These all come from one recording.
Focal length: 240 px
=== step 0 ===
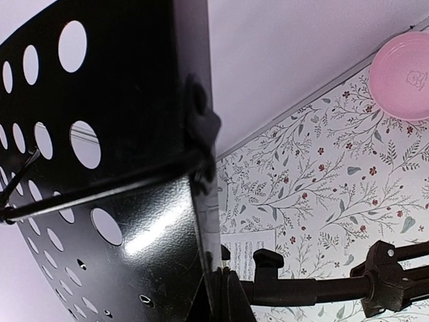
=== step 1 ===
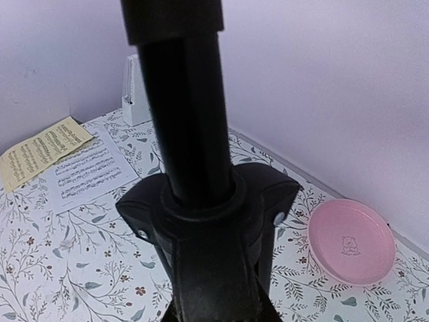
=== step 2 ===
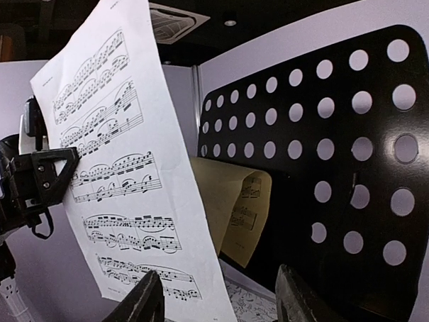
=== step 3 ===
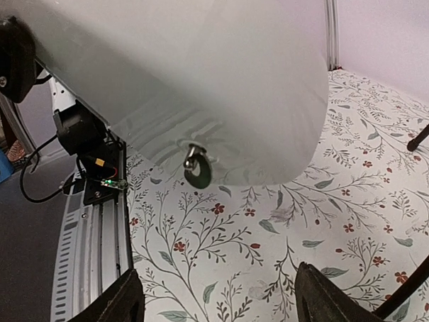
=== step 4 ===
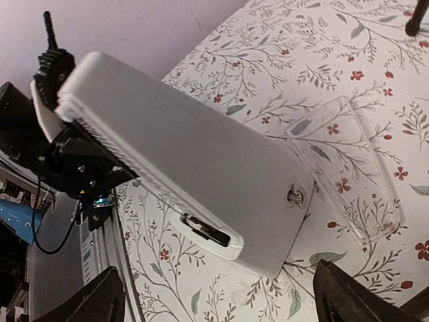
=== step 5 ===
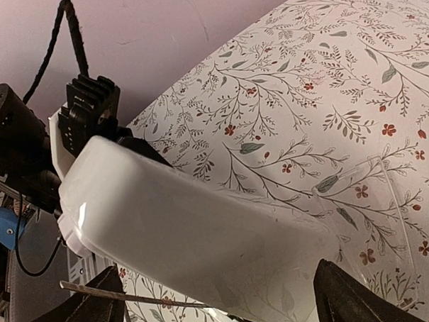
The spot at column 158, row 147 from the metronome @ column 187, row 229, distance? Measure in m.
About 0.351 m
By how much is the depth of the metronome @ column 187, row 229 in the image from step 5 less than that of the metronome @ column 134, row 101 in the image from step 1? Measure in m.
0.586 m
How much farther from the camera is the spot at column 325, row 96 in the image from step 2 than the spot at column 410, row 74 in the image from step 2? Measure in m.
About 0.081 m
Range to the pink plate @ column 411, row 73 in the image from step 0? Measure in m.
About 0.343 m
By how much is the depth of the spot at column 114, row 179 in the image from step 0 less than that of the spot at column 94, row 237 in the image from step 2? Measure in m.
0.148 m
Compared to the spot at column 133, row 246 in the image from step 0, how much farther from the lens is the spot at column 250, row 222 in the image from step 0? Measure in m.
About 0.553 m
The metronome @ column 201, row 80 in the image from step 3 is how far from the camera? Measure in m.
About 0.075 m
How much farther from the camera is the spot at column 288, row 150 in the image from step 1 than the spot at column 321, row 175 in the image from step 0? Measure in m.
0.097 m
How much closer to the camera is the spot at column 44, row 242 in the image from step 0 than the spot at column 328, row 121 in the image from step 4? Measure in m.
0.058 m
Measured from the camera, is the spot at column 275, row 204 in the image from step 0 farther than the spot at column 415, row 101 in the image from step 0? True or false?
True
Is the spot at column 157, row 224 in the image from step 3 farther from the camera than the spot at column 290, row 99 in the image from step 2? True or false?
True
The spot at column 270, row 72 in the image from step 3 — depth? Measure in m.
About 0.091 m
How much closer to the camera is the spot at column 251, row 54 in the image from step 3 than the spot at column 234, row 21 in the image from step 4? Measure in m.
0.397 m
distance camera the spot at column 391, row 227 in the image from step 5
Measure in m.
About 0.169 m
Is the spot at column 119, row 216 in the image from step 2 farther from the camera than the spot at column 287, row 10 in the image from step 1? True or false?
False
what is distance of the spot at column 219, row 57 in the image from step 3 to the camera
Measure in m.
About 0.078 m
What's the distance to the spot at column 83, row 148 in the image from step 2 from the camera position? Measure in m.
About 0.210 m
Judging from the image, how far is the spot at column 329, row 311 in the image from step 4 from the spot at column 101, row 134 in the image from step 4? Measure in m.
About 0.125 m
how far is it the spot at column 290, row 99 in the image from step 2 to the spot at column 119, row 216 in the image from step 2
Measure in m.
About 0.225 m
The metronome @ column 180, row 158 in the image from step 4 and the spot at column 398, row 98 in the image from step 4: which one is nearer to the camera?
The metronome @ column 180, row 158 in the image from step 4
